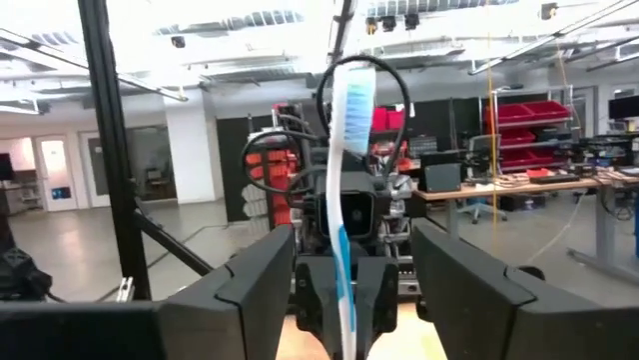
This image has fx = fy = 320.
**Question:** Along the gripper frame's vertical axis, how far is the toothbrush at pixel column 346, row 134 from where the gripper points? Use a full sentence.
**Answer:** For the arm to point straight at the toothbrush at pixel column 346, row 134, its up/down shift in the gripper's frame is 0.027 metres up.

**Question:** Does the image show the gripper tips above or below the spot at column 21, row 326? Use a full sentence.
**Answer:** The gripper tips appear above the spot at column 21, row 326 in the image.

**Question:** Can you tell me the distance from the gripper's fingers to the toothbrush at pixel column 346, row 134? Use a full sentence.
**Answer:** Right now, the toothbrush at pixel column 346, row 134 is 0.046 metres from the gripper tips.

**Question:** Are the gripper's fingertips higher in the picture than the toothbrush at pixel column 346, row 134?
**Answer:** No.

